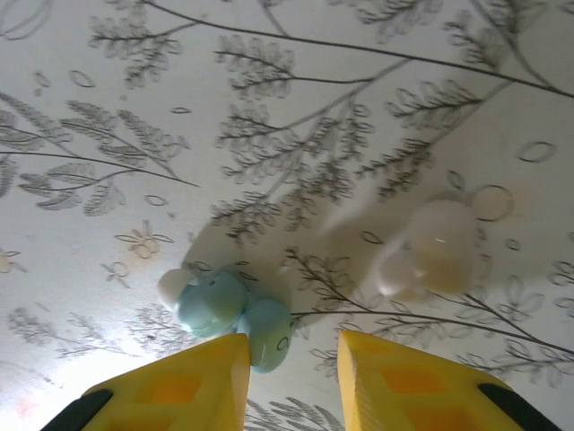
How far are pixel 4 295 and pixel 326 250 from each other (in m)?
0.128

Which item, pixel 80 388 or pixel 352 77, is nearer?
pixel 352 77

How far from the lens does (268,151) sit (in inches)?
3.44

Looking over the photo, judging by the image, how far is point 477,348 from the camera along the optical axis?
93 mm

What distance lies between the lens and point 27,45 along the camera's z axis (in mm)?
93

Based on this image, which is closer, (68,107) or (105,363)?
(68,107)

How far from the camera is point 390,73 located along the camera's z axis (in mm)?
75

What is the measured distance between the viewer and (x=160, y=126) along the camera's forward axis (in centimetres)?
9.2

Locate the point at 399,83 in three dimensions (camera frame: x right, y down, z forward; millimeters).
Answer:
(24, -28, 75)

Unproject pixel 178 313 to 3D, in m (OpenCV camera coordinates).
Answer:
(-0.032, 0.029, 0.102)

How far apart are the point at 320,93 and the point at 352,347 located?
5.8cm

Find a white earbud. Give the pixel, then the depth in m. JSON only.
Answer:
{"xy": [430, 247], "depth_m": 0.077}

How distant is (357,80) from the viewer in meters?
0.077

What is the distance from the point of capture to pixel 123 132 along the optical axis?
0.095 meters

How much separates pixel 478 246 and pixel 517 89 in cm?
3.6

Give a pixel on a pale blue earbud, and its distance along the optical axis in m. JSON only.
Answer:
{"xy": [229, 310], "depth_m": 0.097}

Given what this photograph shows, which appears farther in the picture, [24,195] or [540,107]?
[24,195]

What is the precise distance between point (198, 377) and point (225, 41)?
74mm

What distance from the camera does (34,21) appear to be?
9.0 centimetres
